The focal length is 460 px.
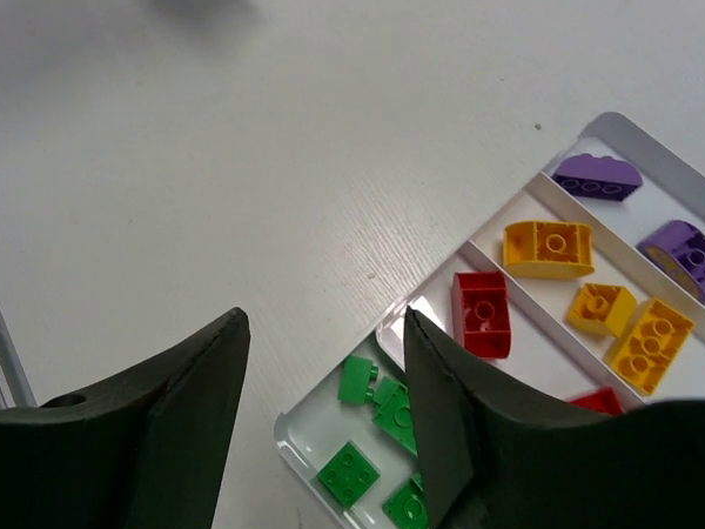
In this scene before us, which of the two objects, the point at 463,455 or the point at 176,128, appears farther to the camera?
the point at 176,128

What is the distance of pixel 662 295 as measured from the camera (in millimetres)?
344

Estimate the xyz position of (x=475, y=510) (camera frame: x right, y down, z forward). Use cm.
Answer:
(2.0, 4.0, 7.3)

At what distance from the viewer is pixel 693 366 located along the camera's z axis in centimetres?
33.8

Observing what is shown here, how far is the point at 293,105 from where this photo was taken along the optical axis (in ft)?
1.394

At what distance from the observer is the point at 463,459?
7.8cm

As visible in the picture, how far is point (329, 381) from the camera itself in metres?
0.352

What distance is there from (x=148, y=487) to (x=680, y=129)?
1.550 ft

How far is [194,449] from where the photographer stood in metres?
0.096

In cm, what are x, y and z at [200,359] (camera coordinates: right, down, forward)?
(-3.3, 2.1, 10.0)

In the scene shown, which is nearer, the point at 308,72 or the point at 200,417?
the point at 200,417

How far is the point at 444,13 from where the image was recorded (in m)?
0.442

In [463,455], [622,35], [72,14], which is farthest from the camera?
[72,14]

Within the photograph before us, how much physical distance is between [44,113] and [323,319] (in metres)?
0.347

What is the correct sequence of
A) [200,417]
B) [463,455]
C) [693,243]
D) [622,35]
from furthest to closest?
[622,35] → [693,243] → [200,417] → [463,455]

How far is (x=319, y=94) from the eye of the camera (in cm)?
42.6

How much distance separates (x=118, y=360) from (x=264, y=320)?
12.6 cm

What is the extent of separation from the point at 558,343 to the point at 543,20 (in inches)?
11.89

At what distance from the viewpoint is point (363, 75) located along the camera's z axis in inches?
16.87

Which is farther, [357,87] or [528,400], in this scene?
[357,87]

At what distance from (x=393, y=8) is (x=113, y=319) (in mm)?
386

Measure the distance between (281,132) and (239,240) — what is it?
0.108 m

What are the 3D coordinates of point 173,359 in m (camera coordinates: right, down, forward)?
(-0.039, 0.021, 0.099)
